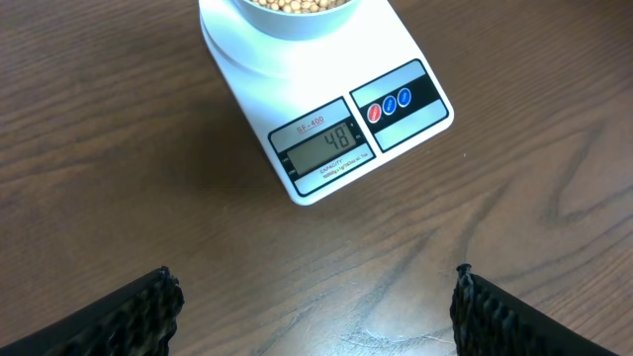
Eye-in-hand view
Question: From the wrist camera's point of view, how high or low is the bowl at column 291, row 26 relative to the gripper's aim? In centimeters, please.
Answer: About 7.0cm up.

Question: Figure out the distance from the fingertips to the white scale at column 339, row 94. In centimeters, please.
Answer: About 18.7cm.

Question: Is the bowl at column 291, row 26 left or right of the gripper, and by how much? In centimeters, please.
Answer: Close to 1.8cm left.

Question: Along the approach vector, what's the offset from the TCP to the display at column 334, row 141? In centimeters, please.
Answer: Around 16.5cm to go.

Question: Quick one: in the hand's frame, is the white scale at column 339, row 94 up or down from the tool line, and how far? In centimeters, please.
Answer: You'd move 2.0cm up.

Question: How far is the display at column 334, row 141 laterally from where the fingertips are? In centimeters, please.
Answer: Estimate: 1.3cm right.

